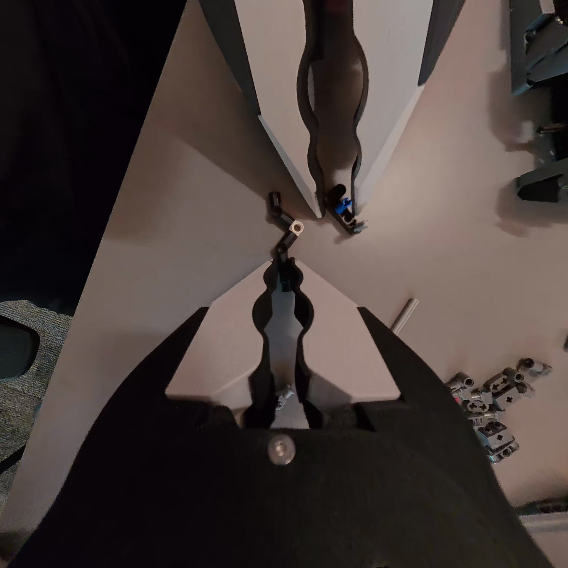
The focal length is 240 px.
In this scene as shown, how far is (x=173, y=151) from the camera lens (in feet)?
0.49

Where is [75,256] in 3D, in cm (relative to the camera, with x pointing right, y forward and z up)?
(-19.0, 21.7, 2.5)

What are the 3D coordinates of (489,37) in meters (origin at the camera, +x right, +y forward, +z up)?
(0.130, 0.151, 0.156)

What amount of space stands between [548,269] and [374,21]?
0.19m

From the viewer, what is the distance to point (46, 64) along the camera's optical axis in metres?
0.14

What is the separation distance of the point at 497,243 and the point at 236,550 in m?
0.21

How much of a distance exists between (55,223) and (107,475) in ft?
0.68

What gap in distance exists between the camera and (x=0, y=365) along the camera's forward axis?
0.29 meters

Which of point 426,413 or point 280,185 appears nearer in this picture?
point 426,413

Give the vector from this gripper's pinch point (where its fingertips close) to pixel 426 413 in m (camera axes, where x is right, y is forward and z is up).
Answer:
(0.035, -0.093, -0.047)

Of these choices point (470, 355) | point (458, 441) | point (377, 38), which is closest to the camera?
point (458, 441)

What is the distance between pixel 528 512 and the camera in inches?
6.87

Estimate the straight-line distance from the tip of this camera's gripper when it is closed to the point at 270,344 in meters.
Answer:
0.06

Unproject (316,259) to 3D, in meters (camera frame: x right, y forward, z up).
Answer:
(0.021, 0.158, 0.017)

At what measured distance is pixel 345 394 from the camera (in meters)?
0.06

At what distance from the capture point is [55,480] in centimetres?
16.0

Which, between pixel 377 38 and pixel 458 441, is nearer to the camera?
pixel 458 441

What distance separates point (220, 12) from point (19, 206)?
171 millimetres

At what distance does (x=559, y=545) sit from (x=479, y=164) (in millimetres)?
291

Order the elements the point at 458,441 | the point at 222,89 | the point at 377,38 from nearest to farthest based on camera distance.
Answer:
the point at 458,441 < the point at 377,38 < the point at 222,89

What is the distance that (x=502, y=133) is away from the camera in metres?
0.16

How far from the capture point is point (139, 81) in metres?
0.17

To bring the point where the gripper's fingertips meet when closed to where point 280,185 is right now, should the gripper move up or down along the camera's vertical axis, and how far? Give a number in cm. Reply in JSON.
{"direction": "up", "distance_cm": 4.8}

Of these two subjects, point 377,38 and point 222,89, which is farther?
point 222,89

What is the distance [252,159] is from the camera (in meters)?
0.15

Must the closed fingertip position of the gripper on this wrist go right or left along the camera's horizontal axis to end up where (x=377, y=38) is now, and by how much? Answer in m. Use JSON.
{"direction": "right", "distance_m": 0.032}

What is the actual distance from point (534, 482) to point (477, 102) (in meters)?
0.27
